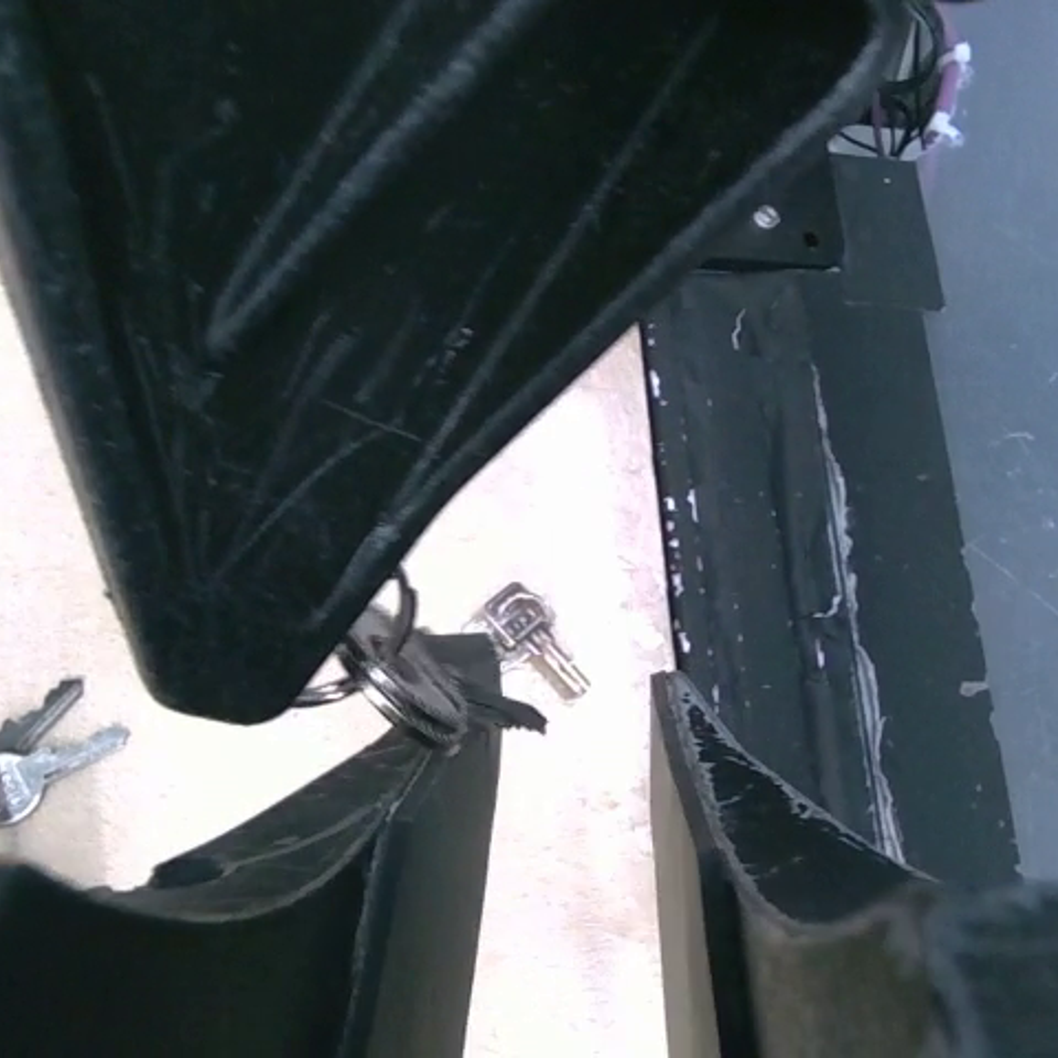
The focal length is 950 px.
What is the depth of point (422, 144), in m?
0.065
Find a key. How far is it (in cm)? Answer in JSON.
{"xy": [514, 618], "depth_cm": 29.4}
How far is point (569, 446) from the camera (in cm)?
31.7
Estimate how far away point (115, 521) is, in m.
0.069
